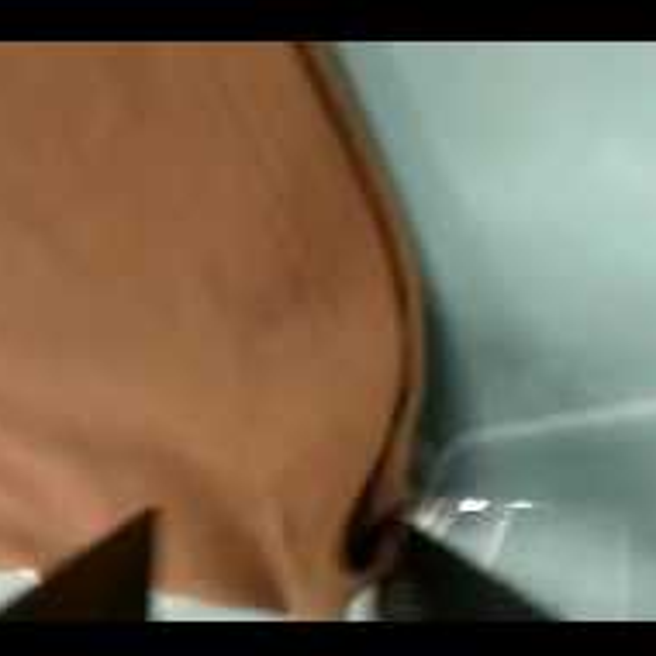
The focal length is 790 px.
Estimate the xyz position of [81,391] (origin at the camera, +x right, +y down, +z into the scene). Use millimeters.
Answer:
(-72, 18, 224)

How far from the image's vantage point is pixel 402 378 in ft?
0.560

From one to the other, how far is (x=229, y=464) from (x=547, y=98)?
0.408ft

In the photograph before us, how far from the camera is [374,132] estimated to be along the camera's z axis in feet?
0.477

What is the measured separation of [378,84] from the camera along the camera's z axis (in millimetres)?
139

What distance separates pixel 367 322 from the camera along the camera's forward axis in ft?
0.549

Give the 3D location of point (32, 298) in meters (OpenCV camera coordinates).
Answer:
(-0.081, -0.008, 0.212)

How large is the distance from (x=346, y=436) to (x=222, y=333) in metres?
0.038

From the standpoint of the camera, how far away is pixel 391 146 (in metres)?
0.144

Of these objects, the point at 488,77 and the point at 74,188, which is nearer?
the point at 488,77

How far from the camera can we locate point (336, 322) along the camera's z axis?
0.171m

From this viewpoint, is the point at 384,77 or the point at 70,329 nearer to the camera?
the point at 384,77

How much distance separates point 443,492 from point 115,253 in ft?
0.315

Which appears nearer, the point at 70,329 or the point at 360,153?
the point at 360,153

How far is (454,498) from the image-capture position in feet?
0.601

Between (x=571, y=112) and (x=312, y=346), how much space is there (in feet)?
0.247

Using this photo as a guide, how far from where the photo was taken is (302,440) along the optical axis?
0.193m

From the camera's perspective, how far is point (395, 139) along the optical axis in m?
0.143

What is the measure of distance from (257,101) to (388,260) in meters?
0.039

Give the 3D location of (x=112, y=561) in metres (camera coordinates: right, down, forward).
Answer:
(-0.042, 0.046, 0.151)

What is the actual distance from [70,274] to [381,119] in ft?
0.319
